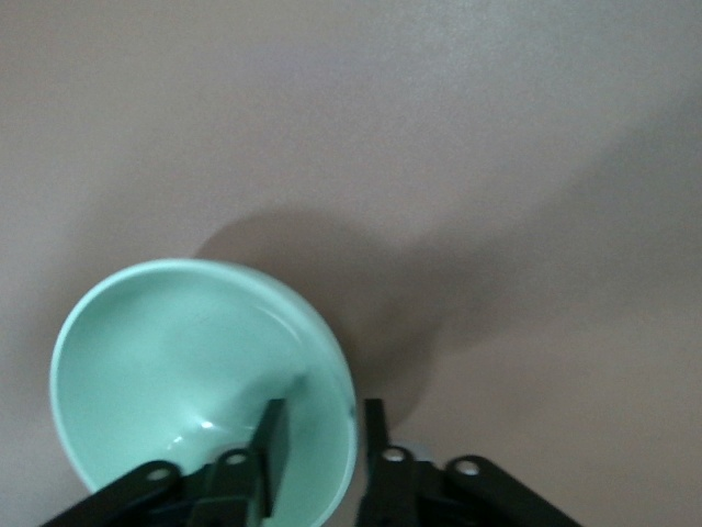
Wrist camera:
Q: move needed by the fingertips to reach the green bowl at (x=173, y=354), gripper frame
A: left by 2.8 in, up by 0.6 in and forward by 1.2 in
